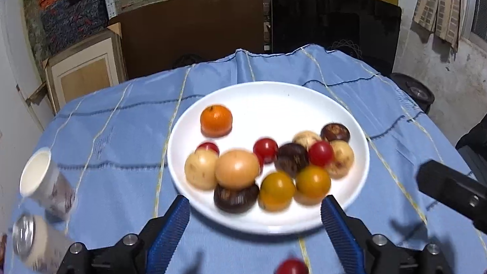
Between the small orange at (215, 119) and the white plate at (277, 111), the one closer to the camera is the small orange.
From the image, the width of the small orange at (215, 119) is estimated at 0.04 m.
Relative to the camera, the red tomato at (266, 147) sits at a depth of 0.24 m.
